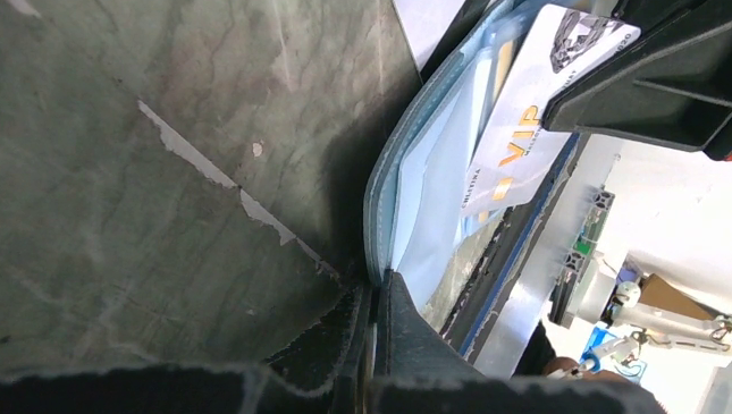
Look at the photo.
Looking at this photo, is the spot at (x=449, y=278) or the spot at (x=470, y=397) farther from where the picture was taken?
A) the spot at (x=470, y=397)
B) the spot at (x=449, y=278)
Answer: B)
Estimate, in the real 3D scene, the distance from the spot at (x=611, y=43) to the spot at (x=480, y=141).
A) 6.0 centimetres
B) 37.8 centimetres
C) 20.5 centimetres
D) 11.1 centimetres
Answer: A)
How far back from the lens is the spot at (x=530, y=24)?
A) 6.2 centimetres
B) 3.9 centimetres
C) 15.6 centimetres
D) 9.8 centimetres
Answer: C)
